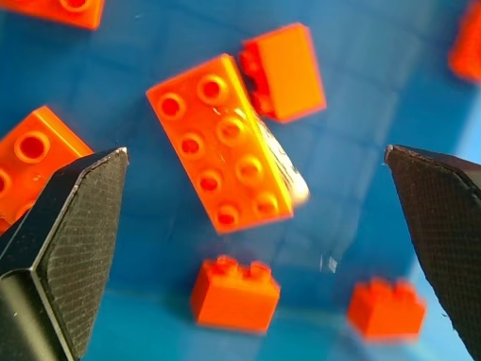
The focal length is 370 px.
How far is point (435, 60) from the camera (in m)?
0.166
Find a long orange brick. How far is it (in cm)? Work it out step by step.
Location: (222, 142)
Endpoints: (186, 71), (261, 224)
Size in the image = √((261 - 186)² + (224 - 71)²) = 170 px
True size ≈ 6.1 cm
Distance = focal length · true size / size in the image = 370 · 6.1 / 170 = 13.3 cm
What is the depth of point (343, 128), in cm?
16.1
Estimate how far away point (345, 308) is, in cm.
17.8
